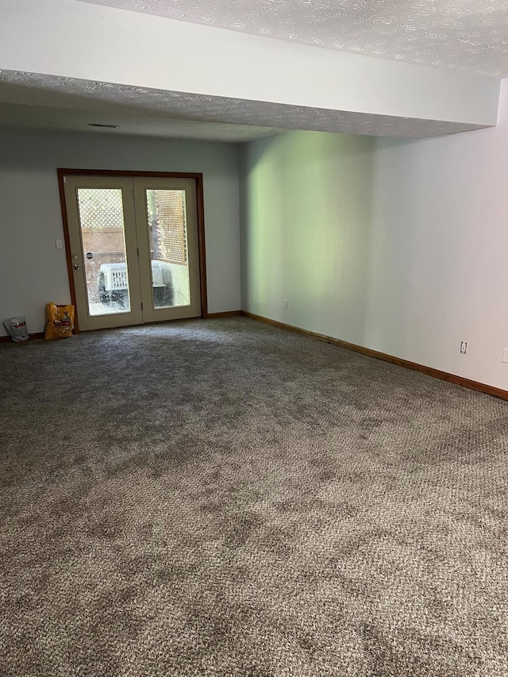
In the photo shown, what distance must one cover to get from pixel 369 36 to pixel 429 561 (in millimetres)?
2703

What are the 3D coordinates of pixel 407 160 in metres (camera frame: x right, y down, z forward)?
(1.42, -1.64, 4.33)

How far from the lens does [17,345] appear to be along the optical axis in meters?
5.66

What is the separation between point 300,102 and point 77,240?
13.7 feet

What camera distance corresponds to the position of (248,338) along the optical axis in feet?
19.3

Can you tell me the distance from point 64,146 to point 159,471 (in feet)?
15.5

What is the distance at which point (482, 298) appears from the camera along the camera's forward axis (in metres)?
3.84

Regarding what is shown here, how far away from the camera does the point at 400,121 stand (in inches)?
129

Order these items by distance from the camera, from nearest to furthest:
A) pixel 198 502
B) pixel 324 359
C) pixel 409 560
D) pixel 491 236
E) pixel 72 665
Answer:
1. pixel 72 665
2. pixel 409 560
3. pixel 198 502
4. pixel 491 236
5. pixel 324 359

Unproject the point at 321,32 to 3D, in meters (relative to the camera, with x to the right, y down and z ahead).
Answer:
(0.37, -1.67, 2.56)

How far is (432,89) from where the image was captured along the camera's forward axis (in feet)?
10.6

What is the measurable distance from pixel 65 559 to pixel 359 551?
1.30 metres

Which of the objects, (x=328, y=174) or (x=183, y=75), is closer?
(x=183, y=75)

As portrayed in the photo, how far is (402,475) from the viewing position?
106 inches

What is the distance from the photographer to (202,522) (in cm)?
230

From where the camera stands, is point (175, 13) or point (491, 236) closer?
point (175, 13)

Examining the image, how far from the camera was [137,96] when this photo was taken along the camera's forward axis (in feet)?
8.67

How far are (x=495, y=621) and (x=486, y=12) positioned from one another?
269 cm

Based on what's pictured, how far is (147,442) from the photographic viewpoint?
10.3 feet

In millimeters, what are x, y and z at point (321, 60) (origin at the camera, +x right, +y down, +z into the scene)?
(404, -1674, 2828)

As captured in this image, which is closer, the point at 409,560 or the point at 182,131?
the point at 409,560

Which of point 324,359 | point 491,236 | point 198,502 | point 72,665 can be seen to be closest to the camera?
point 72,665

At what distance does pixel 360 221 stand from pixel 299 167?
4.20 ft
